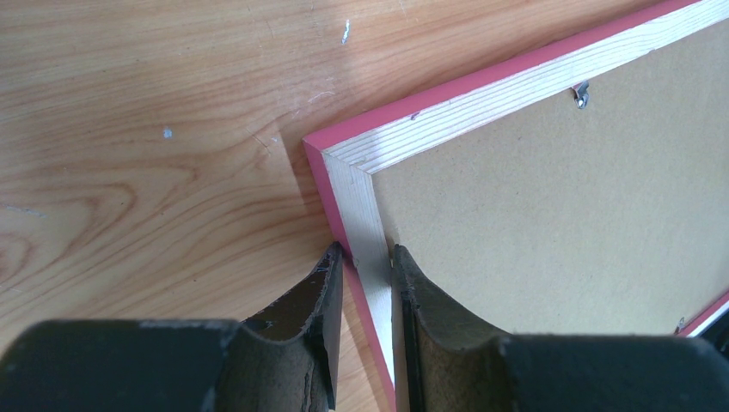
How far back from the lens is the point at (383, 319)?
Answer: ~165mm
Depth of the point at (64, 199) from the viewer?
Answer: ~103mm
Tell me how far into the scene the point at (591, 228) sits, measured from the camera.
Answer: ~226mm
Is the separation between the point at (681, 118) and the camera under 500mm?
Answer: Yep
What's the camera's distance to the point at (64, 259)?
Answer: ~108mm
